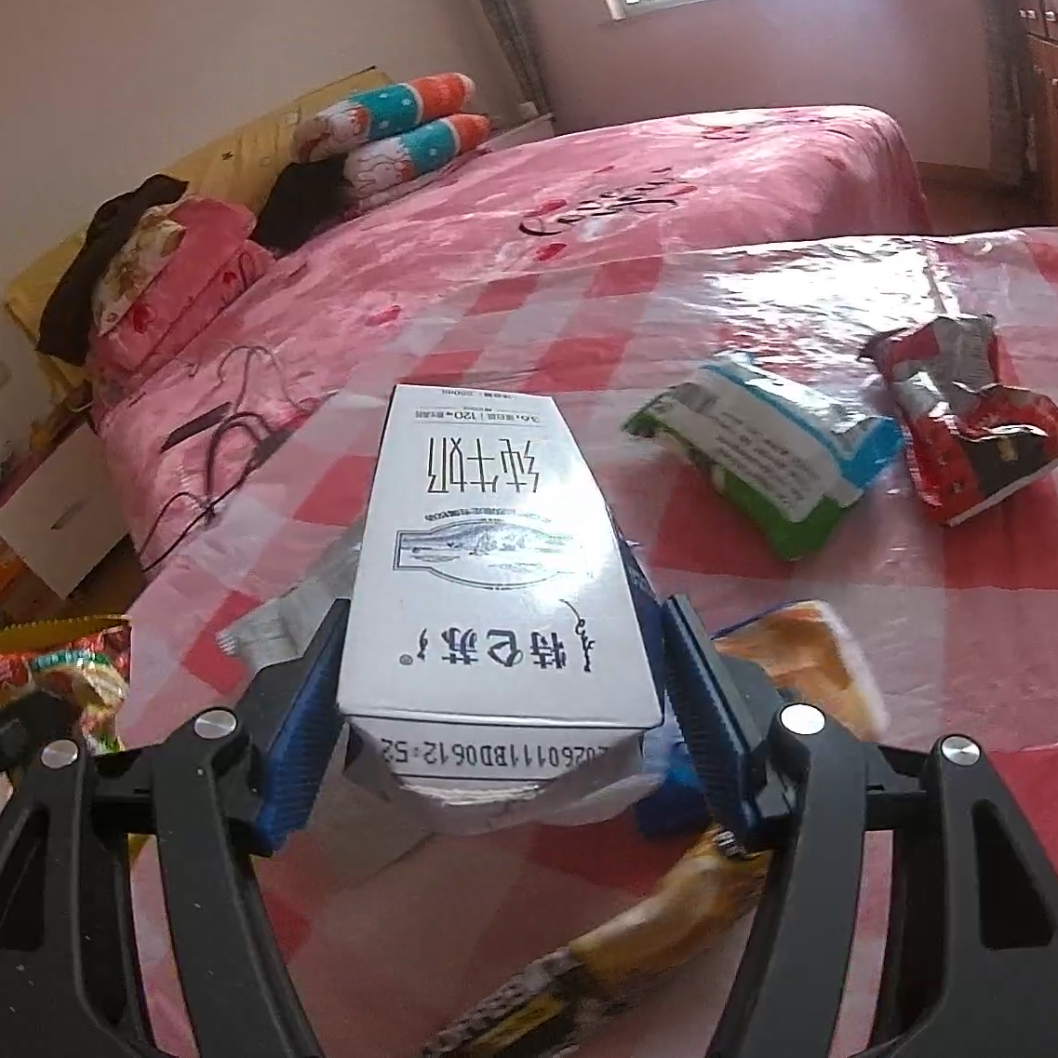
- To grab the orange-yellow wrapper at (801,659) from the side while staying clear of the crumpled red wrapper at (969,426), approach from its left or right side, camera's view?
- left
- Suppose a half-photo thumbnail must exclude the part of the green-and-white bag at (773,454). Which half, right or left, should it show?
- left
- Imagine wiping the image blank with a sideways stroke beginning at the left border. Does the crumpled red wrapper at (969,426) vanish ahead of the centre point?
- no
